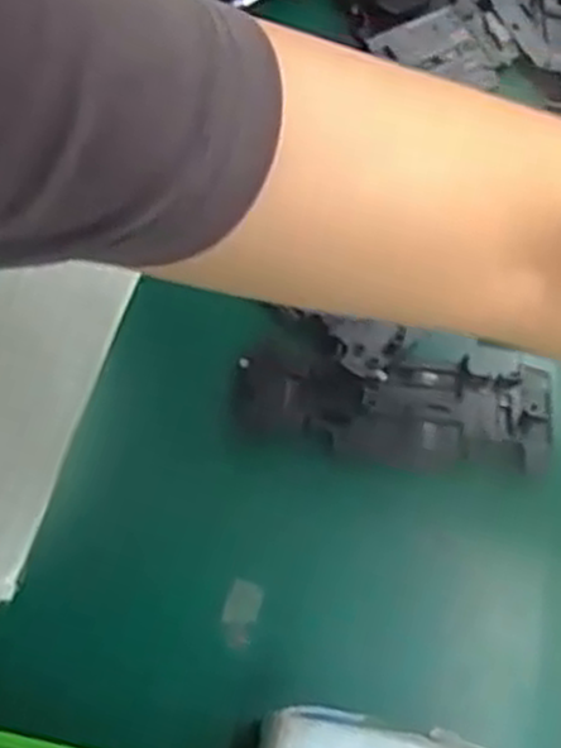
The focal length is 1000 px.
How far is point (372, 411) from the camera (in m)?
0.40
